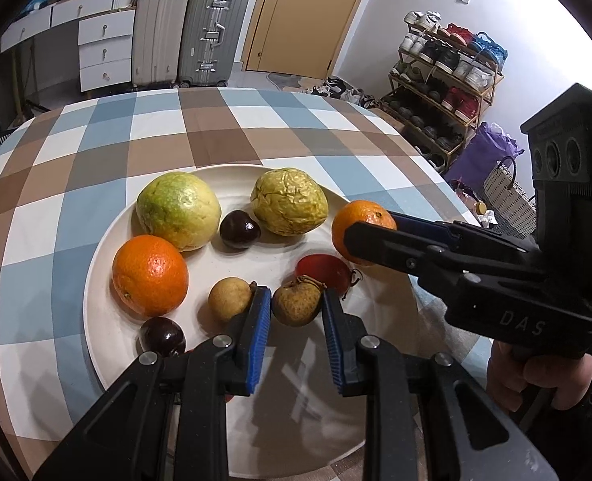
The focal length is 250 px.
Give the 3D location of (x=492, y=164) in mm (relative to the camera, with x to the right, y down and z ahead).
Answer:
(1018, -382, 930)

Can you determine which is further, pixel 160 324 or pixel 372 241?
pixel 372 241

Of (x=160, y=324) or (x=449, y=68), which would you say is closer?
(x=160, y=324)

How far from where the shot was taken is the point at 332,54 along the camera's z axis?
1.943 m

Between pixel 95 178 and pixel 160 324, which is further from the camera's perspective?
pixel 95 178

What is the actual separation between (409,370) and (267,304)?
0.070 meters

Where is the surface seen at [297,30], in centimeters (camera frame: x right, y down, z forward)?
(0.9, -184.3, 158.7)

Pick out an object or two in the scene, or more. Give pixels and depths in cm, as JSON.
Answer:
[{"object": "plate", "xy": [102, 268], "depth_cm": 10.5}, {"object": "longan", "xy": [297, 304], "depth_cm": 11.7}]

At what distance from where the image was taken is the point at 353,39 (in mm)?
1797

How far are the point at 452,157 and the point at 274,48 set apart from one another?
67.49 inches

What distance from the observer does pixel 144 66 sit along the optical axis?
0.964m

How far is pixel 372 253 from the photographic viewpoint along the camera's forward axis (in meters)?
0.121

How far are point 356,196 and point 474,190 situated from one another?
121.0cm

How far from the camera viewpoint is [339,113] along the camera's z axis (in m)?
0.384

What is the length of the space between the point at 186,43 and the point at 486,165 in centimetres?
180.2

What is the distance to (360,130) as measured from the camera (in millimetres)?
362

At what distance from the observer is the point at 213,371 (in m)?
0.065

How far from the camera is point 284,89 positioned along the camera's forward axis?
166.1 centimetres
